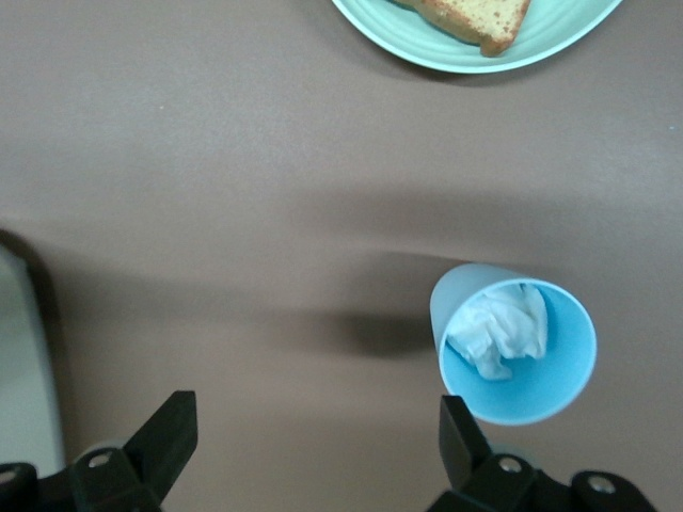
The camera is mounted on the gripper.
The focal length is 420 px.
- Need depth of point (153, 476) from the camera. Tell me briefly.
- Around 11.6 cm.
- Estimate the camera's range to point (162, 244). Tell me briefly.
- About 27.7 cm.
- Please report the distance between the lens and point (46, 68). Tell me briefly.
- It's 25.4 cm away.
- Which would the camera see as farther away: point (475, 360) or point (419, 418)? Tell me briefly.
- Point (419, 418) is the more distant one.
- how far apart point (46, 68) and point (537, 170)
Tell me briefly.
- Best guess: 31.4 cm.
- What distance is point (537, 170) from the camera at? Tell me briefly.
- I'd estimate 26.4 cm.
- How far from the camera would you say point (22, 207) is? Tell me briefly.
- Point (22, 207) sits about 27.2 cm away.
